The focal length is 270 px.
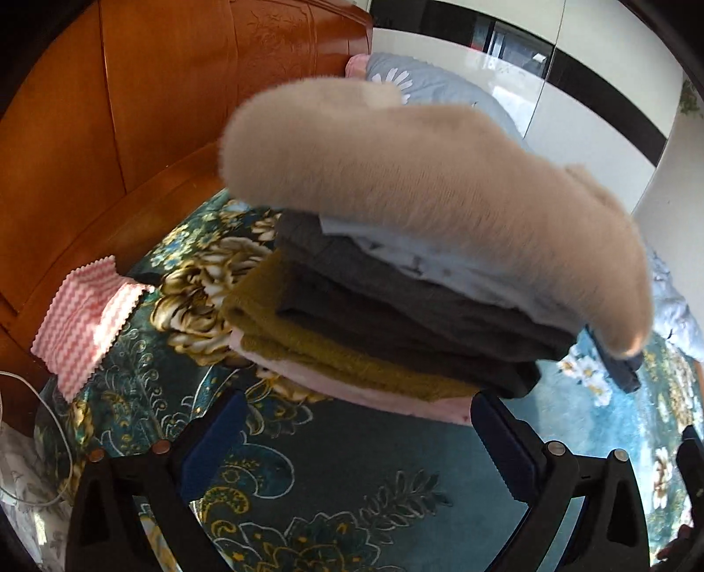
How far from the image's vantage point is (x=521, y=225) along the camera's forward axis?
0.118m

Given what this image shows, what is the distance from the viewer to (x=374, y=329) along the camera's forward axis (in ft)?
0.714

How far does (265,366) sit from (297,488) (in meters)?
0.132

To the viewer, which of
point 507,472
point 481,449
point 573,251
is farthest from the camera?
point 481,449

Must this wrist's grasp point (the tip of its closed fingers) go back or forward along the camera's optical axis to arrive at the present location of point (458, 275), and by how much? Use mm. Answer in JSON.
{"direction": "forward", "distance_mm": 36}

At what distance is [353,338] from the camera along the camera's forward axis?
0.733 ft

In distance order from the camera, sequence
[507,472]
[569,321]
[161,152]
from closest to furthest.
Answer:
[507,472] < [569,321] < [161,152]

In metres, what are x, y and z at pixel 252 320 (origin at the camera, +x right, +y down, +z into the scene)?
(-0.090, 0.012, 0.226)

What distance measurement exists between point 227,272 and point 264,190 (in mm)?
273

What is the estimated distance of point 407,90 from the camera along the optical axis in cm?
66.0

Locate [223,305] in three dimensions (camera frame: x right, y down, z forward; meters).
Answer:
(-0.114, -0.001, 0.213)

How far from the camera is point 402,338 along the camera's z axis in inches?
8.50

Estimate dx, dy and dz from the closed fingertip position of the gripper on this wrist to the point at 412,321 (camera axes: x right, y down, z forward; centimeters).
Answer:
(4.5, -2.3, 7.8)

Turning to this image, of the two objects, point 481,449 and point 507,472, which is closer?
point 507,472

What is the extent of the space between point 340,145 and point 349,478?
27.6 centimetres

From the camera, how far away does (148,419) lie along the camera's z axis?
225mm

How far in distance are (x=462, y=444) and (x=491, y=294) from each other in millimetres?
189

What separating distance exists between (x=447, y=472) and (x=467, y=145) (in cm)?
29.3

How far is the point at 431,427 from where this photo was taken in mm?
270

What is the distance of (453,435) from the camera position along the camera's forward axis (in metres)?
0.266

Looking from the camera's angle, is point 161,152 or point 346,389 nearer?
point 346,389

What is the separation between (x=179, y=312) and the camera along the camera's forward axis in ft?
1.062

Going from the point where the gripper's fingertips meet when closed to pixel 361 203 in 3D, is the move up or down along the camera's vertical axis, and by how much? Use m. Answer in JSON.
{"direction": "up", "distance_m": 0.089}

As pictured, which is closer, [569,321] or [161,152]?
[569,321]

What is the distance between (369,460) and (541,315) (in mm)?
207

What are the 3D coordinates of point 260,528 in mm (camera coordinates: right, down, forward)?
(-91, 213, 183)

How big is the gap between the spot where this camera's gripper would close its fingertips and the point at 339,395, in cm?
15.8
